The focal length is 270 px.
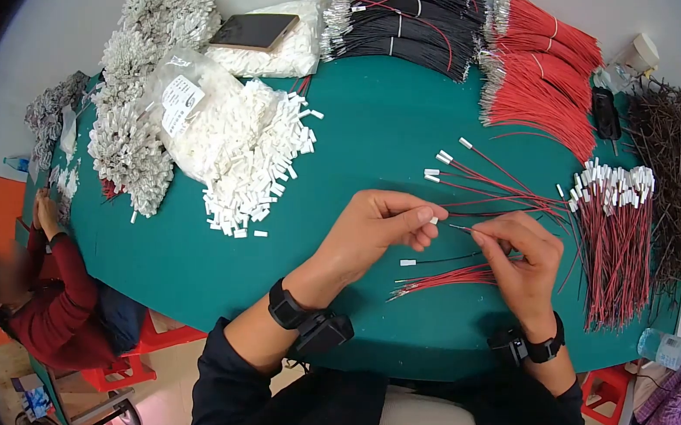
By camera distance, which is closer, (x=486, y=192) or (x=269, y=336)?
(x=269, y=336)

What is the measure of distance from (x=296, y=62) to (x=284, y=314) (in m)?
0.34

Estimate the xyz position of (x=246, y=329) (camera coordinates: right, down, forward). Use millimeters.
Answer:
(-111, 132, 273)

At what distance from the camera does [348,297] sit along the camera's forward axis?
0.33 meters

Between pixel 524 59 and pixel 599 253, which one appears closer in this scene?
pixel 599 253

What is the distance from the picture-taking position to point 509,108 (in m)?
0.32

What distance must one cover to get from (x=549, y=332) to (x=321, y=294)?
0.26m

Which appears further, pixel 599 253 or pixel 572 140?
pixel 572 140

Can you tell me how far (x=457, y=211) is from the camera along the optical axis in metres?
0.32

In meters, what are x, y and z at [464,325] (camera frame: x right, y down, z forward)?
(0.162, 0.148, 0.301)

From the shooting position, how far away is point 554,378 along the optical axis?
0.20 metres

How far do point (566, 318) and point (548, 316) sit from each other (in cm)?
16.0

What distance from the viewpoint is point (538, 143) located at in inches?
12.35

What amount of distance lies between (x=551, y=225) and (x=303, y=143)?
14.76 inches

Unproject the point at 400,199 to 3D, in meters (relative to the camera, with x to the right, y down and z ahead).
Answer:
(0.058, -0.013, 0.258)

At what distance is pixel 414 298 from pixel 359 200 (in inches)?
5.99

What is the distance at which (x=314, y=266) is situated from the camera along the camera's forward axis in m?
0.25

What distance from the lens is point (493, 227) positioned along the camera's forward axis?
0.22 meters

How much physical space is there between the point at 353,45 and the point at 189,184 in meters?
0.33

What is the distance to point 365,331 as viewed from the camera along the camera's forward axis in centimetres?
32.3

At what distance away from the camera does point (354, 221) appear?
9.70 inches
